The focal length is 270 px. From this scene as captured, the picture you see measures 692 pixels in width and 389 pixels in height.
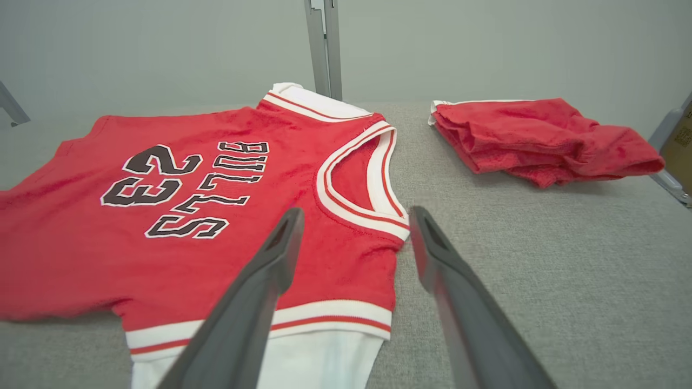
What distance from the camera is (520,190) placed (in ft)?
0.826

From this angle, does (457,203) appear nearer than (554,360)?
No

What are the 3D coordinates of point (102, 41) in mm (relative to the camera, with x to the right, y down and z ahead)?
(-576, -360, 601)

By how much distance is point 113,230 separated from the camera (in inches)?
8.67

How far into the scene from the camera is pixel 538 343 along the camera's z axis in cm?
16.0

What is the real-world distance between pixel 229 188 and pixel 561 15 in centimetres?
75.3

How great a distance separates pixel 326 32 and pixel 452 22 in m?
0.288

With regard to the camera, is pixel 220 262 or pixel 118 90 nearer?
pixel 220 262

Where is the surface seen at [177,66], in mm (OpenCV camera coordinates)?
(-419, -316, 653)

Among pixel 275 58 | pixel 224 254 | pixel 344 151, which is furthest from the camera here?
pixel 275 58

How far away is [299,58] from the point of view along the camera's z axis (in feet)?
2.145

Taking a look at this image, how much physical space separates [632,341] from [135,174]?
44.0 centimetres

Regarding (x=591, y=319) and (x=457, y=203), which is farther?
(x=457, y=203)

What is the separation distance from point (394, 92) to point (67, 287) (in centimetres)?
70.7

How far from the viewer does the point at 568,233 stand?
0.216 m

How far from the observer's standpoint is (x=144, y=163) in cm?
29.3

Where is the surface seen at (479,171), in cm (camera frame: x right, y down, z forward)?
(12.4, -2.0, 24.5)

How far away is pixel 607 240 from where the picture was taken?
0.694 ft

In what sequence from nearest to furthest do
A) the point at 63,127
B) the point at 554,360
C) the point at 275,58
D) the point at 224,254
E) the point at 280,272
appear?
the point at 280,272
the point at 554,360
the point at 224,254
the point at 63,127
the point at 275,58

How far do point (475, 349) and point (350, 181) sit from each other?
21.5cm

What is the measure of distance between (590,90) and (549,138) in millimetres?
645

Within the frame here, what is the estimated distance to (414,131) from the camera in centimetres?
34.1

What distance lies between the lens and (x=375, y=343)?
6.18 inches
